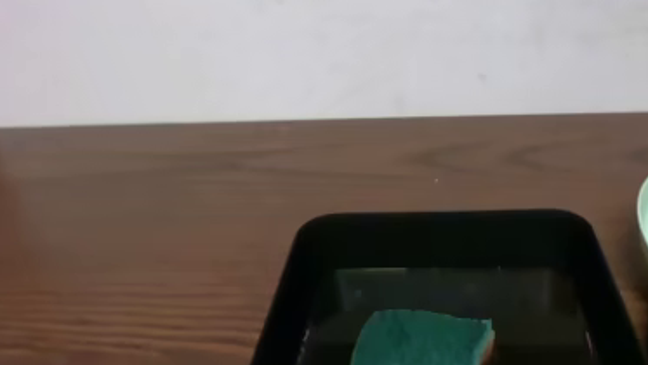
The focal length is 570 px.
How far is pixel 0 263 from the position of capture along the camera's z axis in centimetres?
46.2

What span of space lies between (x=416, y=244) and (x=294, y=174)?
0.618 ft

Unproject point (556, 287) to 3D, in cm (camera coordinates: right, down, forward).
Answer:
(14.9, 6.7, 34.2)

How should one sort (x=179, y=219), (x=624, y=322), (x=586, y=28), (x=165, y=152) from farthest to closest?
1. (x=165, y=152)
2. (x=586, y=28)
3. (x=179, y=219)
4. (x=624, y=322)

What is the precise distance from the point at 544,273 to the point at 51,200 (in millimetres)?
431

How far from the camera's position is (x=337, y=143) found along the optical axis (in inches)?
22.55

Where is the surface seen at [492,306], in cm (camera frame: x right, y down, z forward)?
(10.4, 7.7, 33.6)

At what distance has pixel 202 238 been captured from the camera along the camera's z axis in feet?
1.488

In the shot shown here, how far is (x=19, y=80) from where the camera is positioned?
67.2cm

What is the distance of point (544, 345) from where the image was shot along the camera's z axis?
30.3cm

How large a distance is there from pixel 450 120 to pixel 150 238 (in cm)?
31.5

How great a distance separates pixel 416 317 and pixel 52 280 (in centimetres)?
27.8

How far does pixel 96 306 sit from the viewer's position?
0.397 meters

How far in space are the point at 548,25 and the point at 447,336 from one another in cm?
37.6

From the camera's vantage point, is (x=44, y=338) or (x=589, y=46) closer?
(x=44, y=338)

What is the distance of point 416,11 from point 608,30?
189 millimetres

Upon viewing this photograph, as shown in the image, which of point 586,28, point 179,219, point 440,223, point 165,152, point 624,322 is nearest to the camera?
point 624,322

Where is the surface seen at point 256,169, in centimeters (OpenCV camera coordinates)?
(-6.1, -1.2, 54.5)

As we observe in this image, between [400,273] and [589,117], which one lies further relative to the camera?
[589,117]

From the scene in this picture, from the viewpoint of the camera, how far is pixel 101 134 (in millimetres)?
666

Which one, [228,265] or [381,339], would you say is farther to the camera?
[228,265]

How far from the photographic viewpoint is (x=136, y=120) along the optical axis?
671 mm

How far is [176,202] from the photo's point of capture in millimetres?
510
